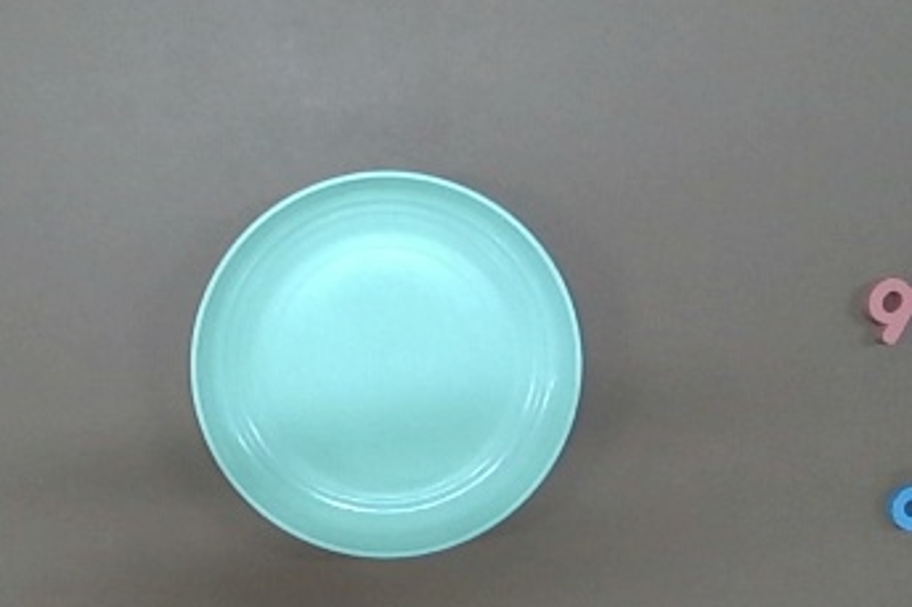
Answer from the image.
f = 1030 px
### More than 0.4 metres wide: is that true of the green plate seen at (385, 367)? Answer yes or no.
No

### Depth estimate for the green plate seen at (385, 367), please.
0.541 metres

